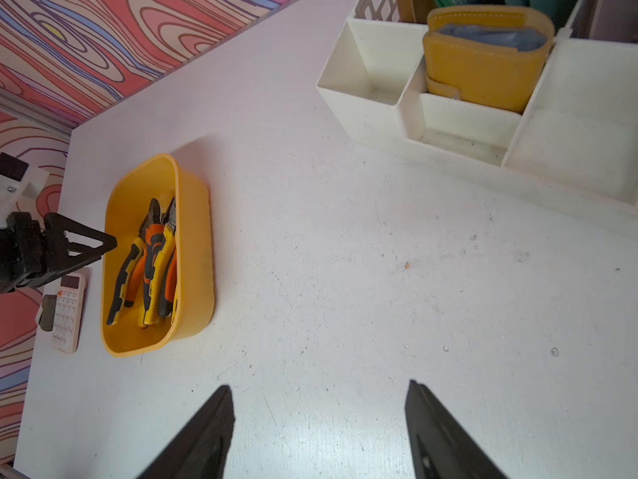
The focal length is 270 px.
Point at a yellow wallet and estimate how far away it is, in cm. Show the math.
Location: (483, 63)
Edges: (423, 38), (544, 65)
Size in the image = sqrt((544 - 423)**2 + (65 - 38)**2) = 124 px
Real size ~ 7.4 cm
Distance = focal length * real size / size in the image = 270 * 7.4 / 124 = 16.1 cm
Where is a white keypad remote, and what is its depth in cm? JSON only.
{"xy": [67, 313], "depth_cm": 51.4}
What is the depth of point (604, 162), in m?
0.199
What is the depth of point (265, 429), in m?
0.308
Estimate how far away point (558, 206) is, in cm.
21.7
